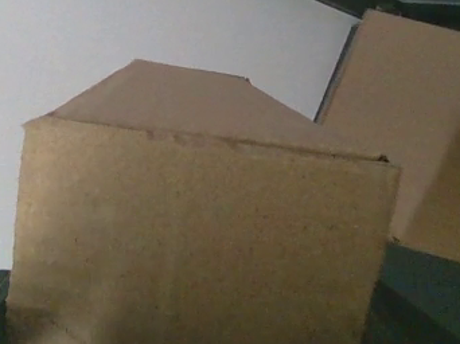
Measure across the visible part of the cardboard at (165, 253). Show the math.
Real size ≈ 5.1 cm
Endpoints: (15, 238), (375, 275)
Size in the image = sqrt((375 - 15)^2 + (275 - 238)^2) = 362 px
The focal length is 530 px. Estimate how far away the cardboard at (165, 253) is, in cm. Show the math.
Distance from the camera = focal length * real size / size in the image = 530 * 5.1 / 362 = 7.5 cm
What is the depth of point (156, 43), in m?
0.543
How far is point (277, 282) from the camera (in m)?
0.073
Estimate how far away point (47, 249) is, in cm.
7.4
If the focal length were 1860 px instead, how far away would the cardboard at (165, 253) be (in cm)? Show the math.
Distance from the camera = focal length * real size / size in the image = 1860 * 5.1 / 362 = 26.2 cm
